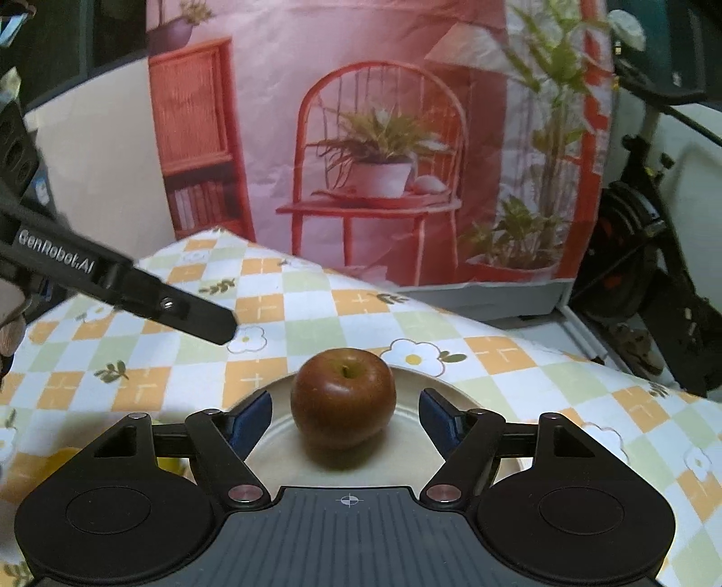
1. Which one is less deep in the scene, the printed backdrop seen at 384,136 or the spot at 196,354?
Going with the spot at 196,354.
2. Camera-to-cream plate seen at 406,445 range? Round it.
Depth: 8 inches.
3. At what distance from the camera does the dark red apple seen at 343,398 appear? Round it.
About 7 inches from the camera.
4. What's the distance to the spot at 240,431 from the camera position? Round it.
That's 4 inches.
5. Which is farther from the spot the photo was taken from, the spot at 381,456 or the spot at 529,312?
The spot at 529,312 sits farther back.
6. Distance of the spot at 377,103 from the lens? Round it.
Maybe 25 inches.
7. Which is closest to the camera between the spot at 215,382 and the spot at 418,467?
It's the spot at 418,467.
